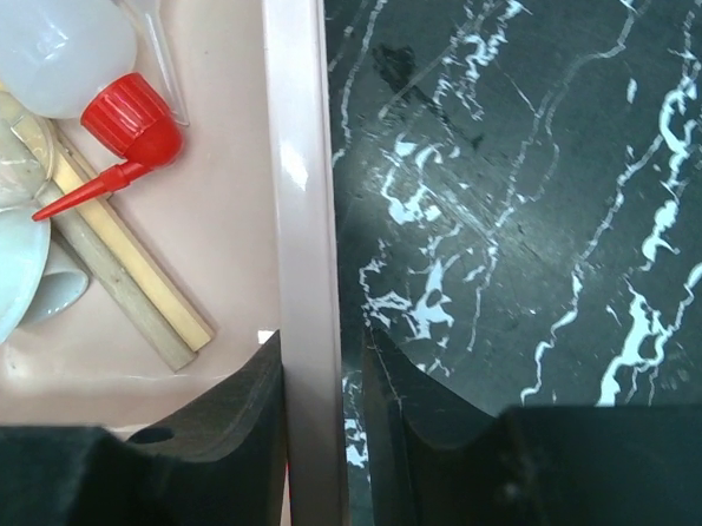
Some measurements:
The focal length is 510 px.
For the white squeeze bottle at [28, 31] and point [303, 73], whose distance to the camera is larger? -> the white squeeze bottle at [28, 31]
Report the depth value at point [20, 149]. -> 8.4 inches
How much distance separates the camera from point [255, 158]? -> 9.3 inches
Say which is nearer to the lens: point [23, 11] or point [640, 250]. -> point [23, 11]
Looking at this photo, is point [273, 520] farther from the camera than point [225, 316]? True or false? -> false
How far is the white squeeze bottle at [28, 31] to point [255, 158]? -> 3.9 inches
